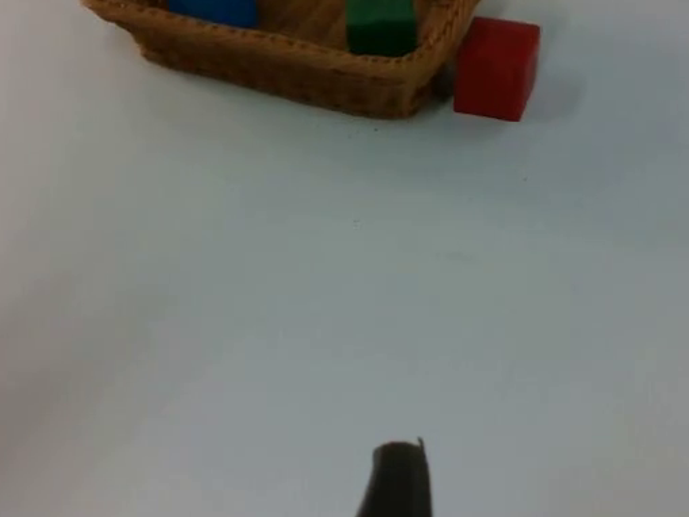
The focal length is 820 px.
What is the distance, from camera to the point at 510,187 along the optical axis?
550mm

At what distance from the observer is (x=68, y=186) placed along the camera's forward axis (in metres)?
0.58

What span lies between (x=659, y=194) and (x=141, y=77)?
1.306ft

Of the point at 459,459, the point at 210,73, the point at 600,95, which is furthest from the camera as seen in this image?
the point at 210,73

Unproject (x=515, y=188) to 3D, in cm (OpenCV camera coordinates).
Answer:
(11.3, -4.6, 54.9)

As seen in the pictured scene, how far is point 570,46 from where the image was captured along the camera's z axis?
64.7cm

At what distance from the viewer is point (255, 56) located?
58.1 centimetres

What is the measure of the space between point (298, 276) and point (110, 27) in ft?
1.09

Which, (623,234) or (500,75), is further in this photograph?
(500,75)

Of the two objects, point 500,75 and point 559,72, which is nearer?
point 500,75

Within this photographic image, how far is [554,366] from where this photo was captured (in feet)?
1.49

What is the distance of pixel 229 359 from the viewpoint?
47.5 cm

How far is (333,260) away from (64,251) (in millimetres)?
177

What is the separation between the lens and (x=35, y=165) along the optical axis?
23.60 inches

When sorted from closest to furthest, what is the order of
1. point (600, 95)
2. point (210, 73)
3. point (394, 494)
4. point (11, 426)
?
point (394, 494) → point (11, 426) → point (600, 95) → point (210, 73)

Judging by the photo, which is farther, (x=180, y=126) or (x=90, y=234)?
(x=180, y=126)

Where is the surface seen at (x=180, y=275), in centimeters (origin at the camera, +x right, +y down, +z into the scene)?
(-10.3, 1.1, 51.9)

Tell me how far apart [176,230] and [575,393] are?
10.73 inches

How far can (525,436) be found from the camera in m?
0.43

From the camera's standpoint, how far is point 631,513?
0.40 meters

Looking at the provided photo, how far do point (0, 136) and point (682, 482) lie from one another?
20.33 inches

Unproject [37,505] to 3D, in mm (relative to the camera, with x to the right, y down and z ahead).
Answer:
(-156, 126, 423)

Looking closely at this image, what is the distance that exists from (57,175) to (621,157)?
39.2cm
